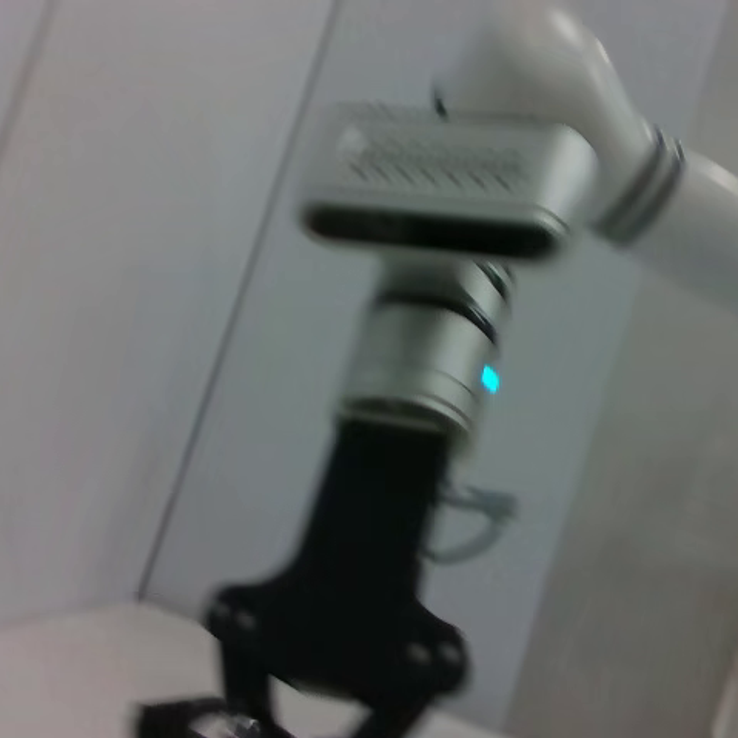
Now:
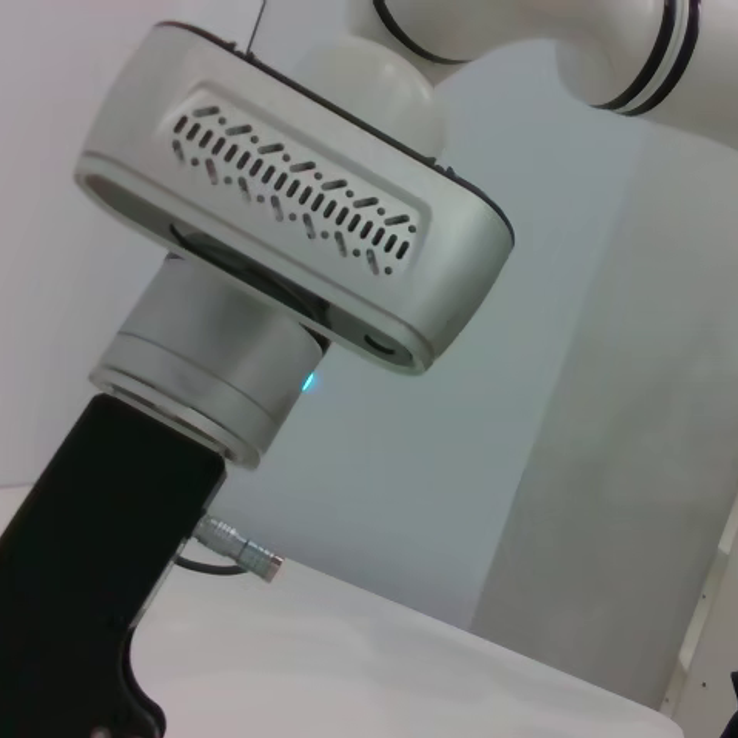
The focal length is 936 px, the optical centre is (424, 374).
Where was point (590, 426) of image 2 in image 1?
[612, 506]
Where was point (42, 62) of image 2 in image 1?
[92, 221]
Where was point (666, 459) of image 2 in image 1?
[688, 537]
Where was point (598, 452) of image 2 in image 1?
[621, 532]
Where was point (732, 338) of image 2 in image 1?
out of view
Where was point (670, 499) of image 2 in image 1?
[695, 577]
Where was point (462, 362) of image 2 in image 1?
[485, 468]
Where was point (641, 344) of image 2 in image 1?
[657, 424]
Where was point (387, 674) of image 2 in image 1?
out of view
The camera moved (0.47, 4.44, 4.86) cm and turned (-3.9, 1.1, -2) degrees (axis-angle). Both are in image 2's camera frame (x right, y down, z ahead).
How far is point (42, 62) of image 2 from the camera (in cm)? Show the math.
Same point in image 1: (92, 221)
Lens distortion: small
Corrected for the turn = (92, 221) rotated by (3.9, -1.1, 2) degrees = (74, 141)
Parallax in y = 141 - 62 = 79 px
Pixels from centre = 141 - 374 = -233 px
Depth = (focal length * move down - pixels from centre * move ahead) / parallax = (936 * 4.44 - (-233) * 4.86) / 79 = (4155.84 - (-1132.38)) / 79 = 5288.22 / 79 = 66.9 cm
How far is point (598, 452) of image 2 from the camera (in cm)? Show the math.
Same point in image 1: (621, 532)
Lens distortion: small
Corrected for the turn = (621, 532) rotated by (3.9, -1.1, 2) degrees = (596, 473)
Parallax in y = 473 - 452 = 21 px
Pixels from centre = 473 - 374 = 99 px
Depth = (focal length * move down - pixels from centre * move ahead) / parallax = (936 * 4.44 - 99 * 4.86) / 21 = (4155.84 - 481.14) / 21 = 3674.7 / 21 = 175.0 cm
